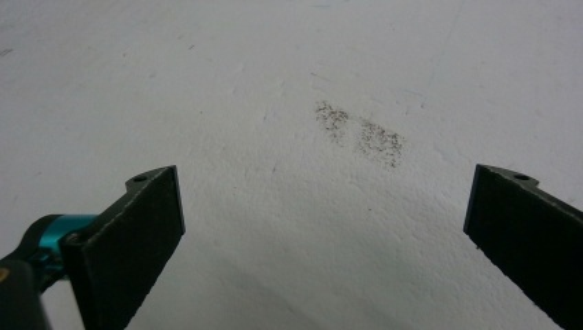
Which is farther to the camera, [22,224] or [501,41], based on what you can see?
[501,41]

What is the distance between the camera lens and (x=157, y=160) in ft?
0.501

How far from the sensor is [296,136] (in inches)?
6.19

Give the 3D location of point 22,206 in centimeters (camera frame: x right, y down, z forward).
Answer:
(-12.8, 2.0, 14.1)

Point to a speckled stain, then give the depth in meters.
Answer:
(360, 134), 0.157 meters

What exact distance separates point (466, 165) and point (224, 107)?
0.426 ft

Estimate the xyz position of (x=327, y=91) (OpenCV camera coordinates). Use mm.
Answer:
(21, -42, 173)

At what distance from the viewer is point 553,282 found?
0.067m

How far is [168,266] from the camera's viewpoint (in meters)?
0.125

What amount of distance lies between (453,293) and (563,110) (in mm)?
124

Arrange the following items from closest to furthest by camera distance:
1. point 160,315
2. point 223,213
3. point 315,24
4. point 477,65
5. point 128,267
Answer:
point 128,267 < point 160,315 < point 223,213 < point 477,65 < point 315,24

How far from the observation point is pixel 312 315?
0.375 feet

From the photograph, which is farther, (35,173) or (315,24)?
(315,24)

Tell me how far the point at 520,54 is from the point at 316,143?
146 mm

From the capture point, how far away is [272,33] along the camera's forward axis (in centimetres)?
20.3

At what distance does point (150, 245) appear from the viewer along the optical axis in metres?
0.075

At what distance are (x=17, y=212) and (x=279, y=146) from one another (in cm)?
12.8

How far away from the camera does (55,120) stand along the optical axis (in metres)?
0.168
